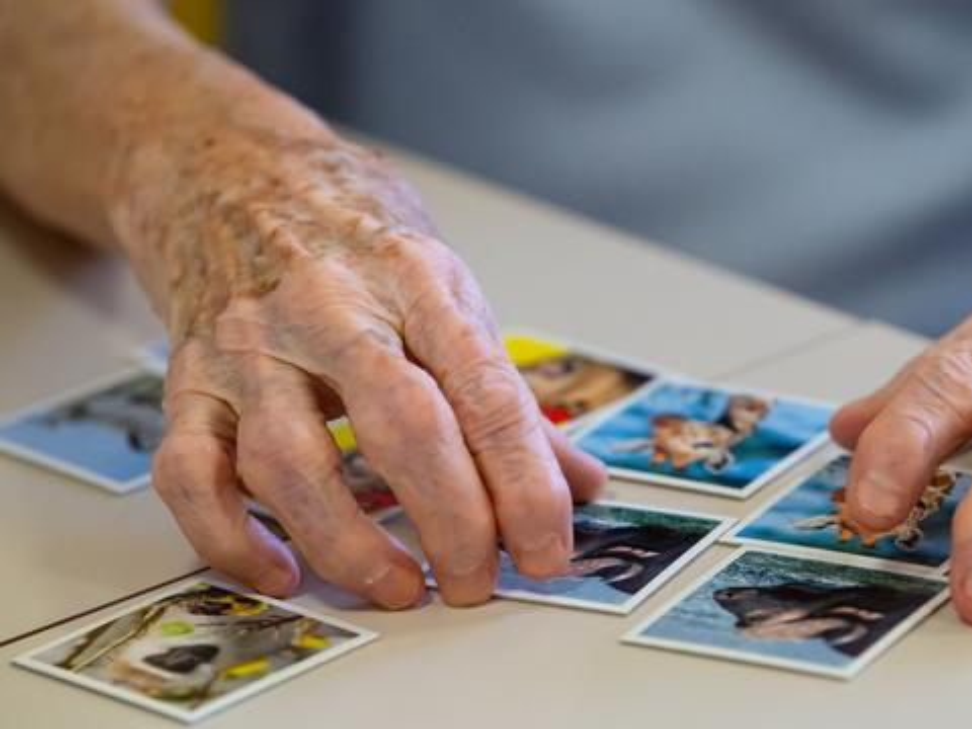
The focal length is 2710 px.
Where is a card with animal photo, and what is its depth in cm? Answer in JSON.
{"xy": [794, 612], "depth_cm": 57.4}
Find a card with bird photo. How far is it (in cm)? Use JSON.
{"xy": [193, 651], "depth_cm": 57.3}
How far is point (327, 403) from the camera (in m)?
0.609
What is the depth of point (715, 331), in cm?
74.7
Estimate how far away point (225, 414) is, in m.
0.608
